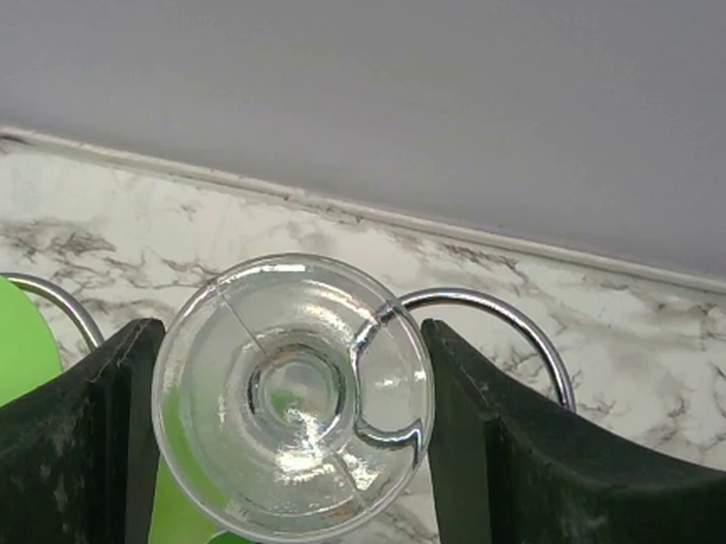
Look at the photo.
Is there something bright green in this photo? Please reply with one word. Yes
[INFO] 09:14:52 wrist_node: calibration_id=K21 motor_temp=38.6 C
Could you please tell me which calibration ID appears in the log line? The calibration ID in the log line is K21.
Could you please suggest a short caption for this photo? Clear glass held between dark gripper fingers
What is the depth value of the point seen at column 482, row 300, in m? 0.531 metres
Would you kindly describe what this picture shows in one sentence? A clear, round glass object is held between two dark gripper fingers above a white marble-patterned surface, with curved metal bars and bright green items nearby.
